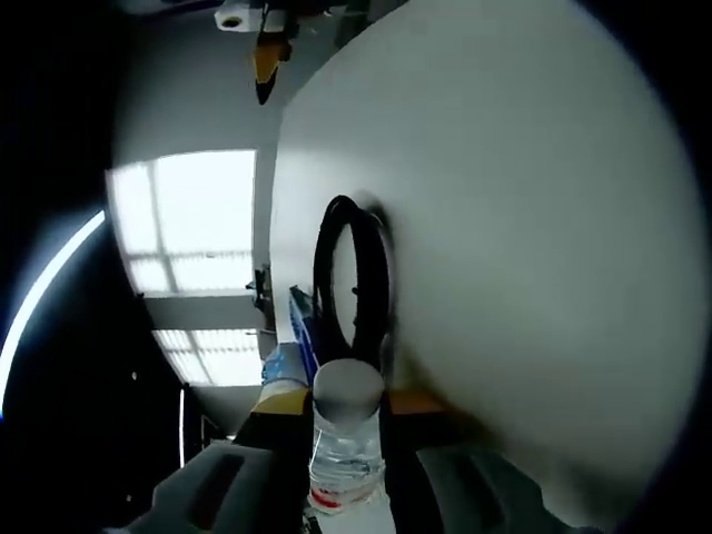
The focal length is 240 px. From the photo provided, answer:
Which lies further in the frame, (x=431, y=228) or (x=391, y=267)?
(x=391, y=267)

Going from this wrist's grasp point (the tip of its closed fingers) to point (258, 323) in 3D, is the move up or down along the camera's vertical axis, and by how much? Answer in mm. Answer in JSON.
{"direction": "down", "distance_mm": 647}

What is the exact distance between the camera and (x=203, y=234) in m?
2.357

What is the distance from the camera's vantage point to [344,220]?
18.4 cm

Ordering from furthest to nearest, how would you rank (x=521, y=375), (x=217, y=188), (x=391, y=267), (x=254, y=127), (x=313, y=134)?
(x=217, y=188) > (x=254, y=127) > (x=313, y=134) > (x=391, y=267) > (x=521, y=375)

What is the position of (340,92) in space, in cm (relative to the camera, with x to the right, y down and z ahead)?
(-1.4, -22.8, 21.6)

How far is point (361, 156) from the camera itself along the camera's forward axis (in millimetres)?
175

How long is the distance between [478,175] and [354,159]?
138 mm

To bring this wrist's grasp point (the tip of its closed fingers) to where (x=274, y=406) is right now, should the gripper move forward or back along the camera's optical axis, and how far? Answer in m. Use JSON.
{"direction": "back", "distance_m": 0.039}

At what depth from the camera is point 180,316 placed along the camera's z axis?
313.1 cm

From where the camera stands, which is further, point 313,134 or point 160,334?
point 160,334

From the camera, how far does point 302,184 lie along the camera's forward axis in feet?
1.404

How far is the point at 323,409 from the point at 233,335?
4.356 meters

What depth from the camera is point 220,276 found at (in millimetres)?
2886

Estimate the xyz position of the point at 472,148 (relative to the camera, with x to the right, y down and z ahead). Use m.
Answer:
(0.048, -0.054, 0.075)

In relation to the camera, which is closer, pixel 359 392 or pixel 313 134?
pixel 359 392

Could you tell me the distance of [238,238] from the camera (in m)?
2.572

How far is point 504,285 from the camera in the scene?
69mm

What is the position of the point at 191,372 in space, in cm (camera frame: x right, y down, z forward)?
(-366.5, 205.1, 415.3)

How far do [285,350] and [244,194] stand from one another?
2381mm

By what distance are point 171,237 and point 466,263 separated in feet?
10.339

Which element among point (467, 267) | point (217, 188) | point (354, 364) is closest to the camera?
point (467, 267)

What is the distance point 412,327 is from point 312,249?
24.9cm

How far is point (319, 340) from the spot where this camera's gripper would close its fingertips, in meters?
0.098

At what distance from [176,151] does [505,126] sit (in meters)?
2.596

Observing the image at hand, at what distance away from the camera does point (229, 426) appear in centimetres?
474.3

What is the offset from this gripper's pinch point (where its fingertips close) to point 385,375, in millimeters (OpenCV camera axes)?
(25, 13, 25)
